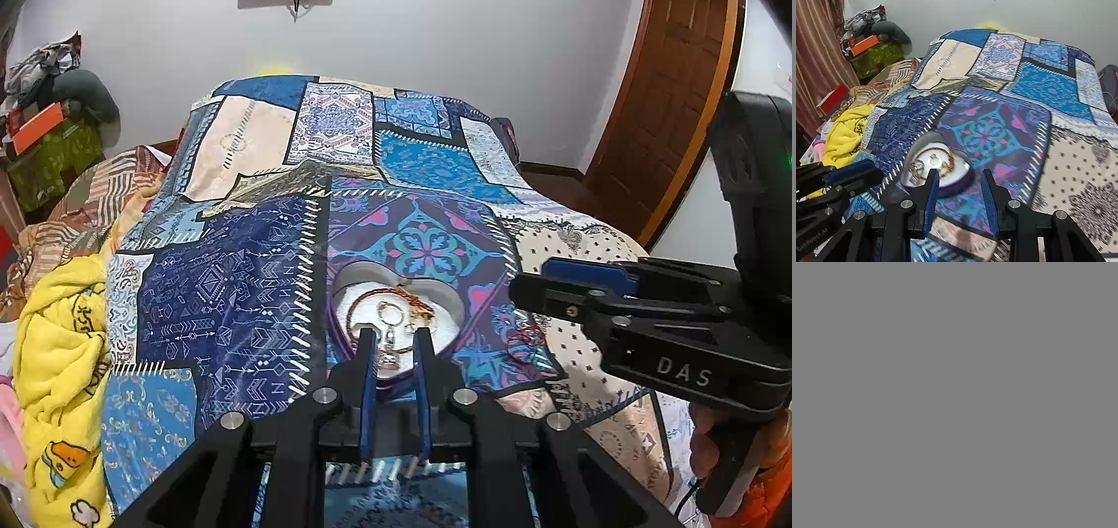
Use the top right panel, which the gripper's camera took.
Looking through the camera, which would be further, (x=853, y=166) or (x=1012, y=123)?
(x=1012, y=123)

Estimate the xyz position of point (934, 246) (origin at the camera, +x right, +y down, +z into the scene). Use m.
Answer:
(-0.029, 0.145, 0.160)

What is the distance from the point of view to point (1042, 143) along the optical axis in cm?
22.5

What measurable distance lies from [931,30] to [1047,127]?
1.560 m

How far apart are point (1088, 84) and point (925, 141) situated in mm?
601

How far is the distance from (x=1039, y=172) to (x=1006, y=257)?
0.131 meters

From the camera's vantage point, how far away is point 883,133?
1.085 ft

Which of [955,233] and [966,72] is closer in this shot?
[955,233]

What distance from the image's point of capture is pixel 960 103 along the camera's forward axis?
0.320 metres

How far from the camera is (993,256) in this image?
143mm

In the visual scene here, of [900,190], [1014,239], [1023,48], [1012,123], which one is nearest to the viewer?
[1014,239]

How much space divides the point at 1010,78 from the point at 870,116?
46.9 centimetres

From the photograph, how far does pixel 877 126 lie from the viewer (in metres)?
0.378

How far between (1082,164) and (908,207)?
25.7 cm

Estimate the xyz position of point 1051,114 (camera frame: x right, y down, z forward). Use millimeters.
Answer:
(190, -36, 280)

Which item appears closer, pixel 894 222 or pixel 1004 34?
pixel 894 222

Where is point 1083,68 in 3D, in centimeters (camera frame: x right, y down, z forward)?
(51.3, -26.1, 45.3)

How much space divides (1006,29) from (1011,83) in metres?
1.060

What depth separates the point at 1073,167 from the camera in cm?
19.6

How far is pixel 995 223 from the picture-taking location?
6.9 centimetres

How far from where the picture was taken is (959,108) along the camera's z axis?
0.309m

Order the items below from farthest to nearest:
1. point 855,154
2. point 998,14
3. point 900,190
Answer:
point 998,14 → point 855,154 → point 900,190

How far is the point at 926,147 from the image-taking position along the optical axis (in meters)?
0.248
